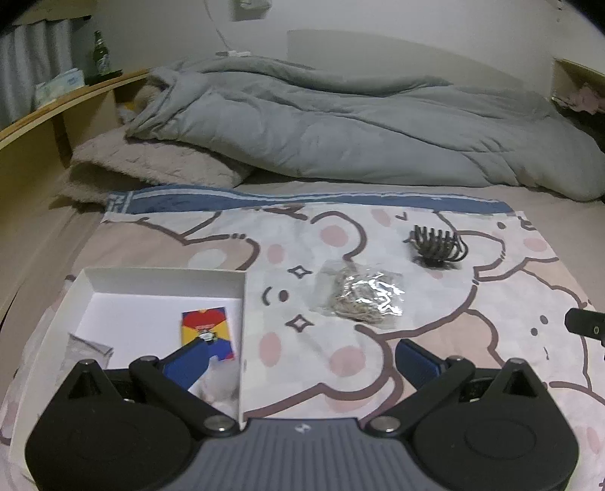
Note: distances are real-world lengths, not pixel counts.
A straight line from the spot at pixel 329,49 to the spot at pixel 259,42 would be 27.8 centimetres long.
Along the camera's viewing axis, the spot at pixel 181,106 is 48.7 centimetres out.
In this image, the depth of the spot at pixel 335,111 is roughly 68.1 centimetres.
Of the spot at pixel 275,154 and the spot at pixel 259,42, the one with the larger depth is the spot at pixel 259,42.
